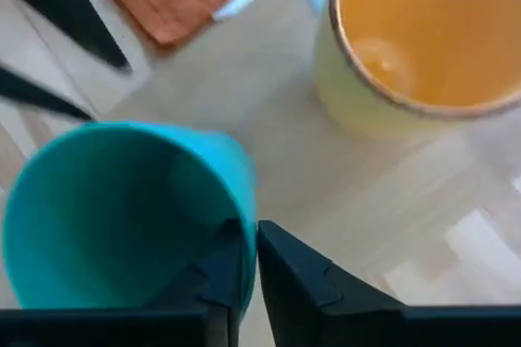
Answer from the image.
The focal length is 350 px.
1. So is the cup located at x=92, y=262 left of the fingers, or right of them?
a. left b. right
a. left
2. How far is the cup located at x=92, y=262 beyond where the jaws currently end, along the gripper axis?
0.007 metres
